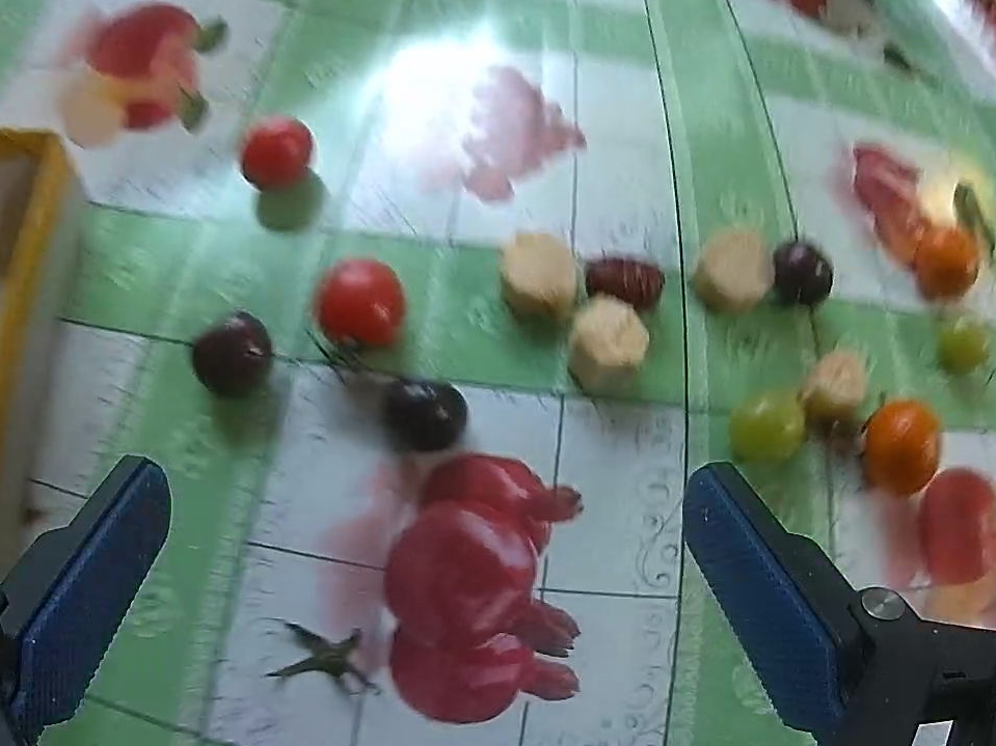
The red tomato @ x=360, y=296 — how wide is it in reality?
About 30 millimeters across.

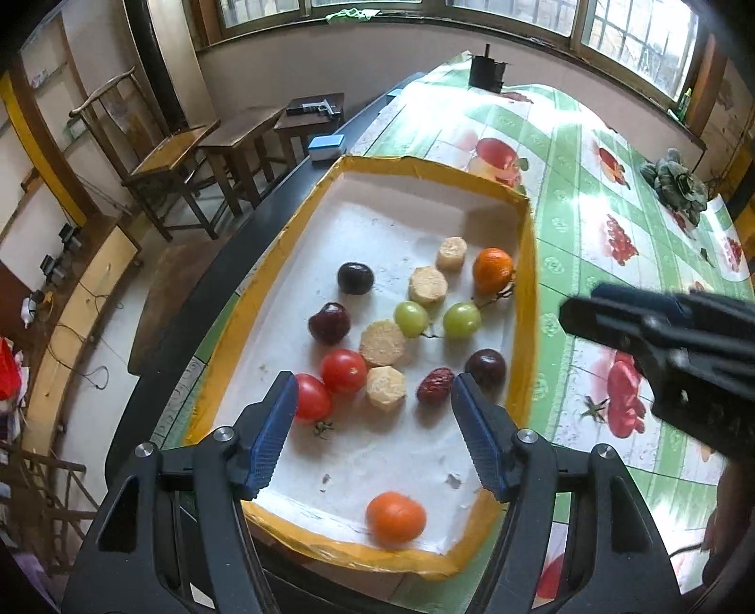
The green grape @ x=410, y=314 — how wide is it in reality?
About 22 millimeters across.

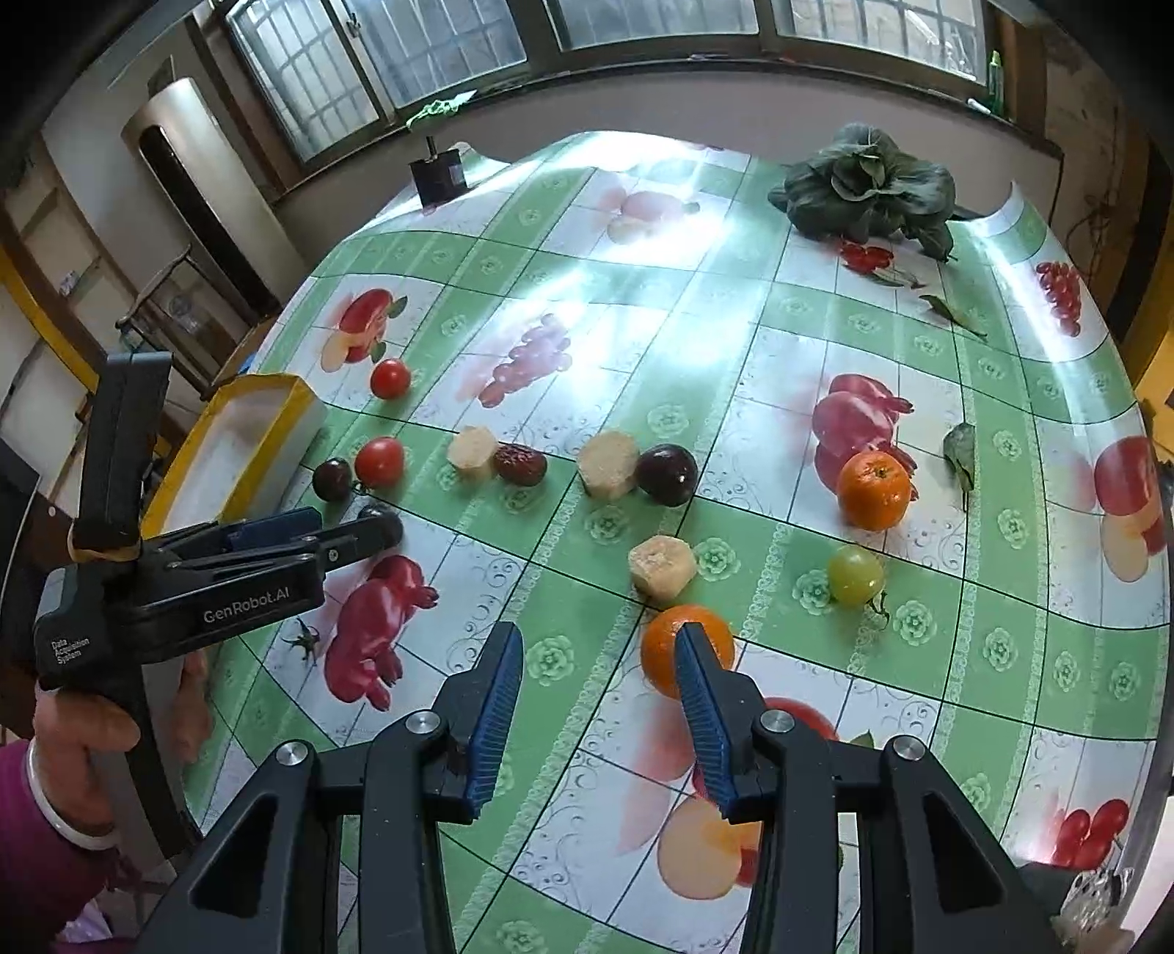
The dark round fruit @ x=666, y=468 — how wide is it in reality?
About 28 millimeters across.

